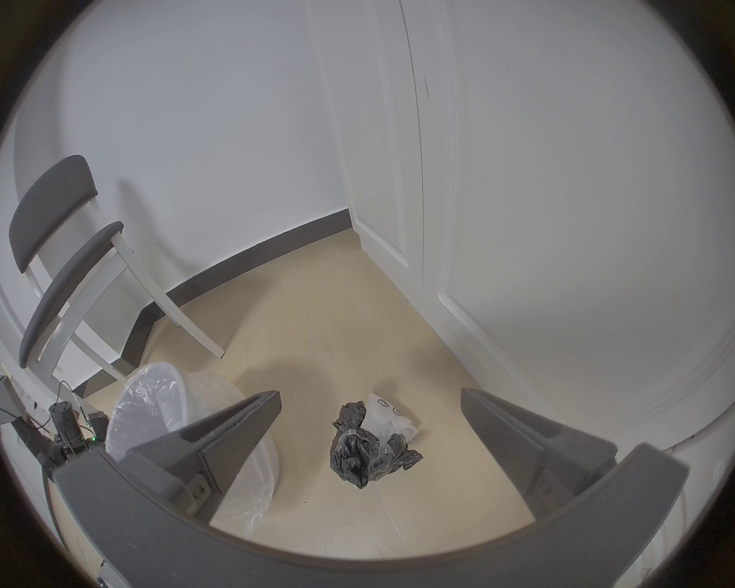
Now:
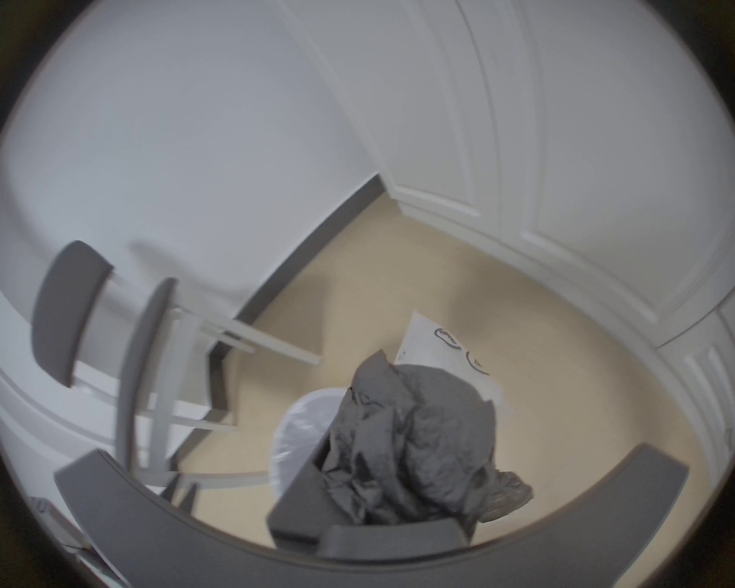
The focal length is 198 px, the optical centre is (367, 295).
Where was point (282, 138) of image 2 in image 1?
[278, 141]
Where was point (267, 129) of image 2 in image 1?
[269, 129]
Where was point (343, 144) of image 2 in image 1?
[332, 167]
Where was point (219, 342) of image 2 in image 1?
[154, 304]
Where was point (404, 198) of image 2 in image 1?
[361, 234]
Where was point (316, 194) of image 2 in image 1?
[291, 203]
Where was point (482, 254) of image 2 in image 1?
[409, 310]
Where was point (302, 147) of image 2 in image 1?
[293, 156]
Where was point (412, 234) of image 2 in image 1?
[357, 270]
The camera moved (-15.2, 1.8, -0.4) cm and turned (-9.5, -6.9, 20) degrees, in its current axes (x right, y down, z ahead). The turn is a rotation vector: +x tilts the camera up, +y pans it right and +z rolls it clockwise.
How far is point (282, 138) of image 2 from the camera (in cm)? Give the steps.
In image 1: (278, 141)
Lens distortion: too large to triangulate
Depth by eye ≈ 51.2 cm
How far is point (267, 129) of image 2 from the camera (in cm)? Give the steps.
In image 1: (269, 129)
Lens distortion: too large to triangulate
Depth by eye ≈ 47.2 cm
